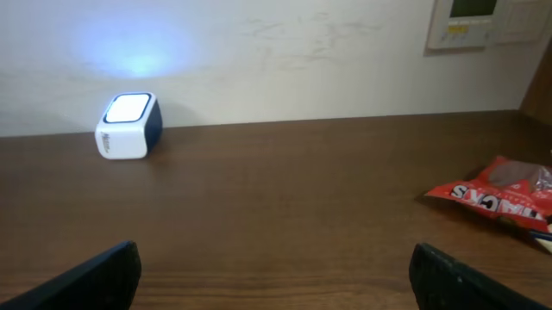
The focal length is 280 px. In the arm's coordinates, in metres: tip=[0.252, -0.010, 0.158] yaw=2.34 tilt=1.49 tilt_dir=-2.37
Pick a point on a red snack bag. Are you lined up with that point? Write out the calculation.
Red snack bag: at (509, 193)
Going straight down, the gripper lands: below the image
Offset right in the image: about 0.257 m
Offset up in the image: about 0.184 m
Image right, in the arm's axes = (cos(yaw), sin(yaw)) = (cos(2.34), sin(2.34)) = (-0.696, 0.718)
Image up, in the arm's axes = (-sin(yaw), cos(yaw)) = (-0.718, -0.696)
Move = offset right * image right + offset up * image up = 0.257 * (-0.696, 0.718) + 0.184 * (-0.718, -0.696) = (-0.311, 0.056) m
Target = tip + move = (0.252, -0.010) + (-0.311, 0.056) = (-0.059, 0.046) m
Distance to move = sqrt((-0.311)^2 + 0.056^2) = 0.316 m
Lined up (within 0.02 m)? 0.316 >= 0.02, so no
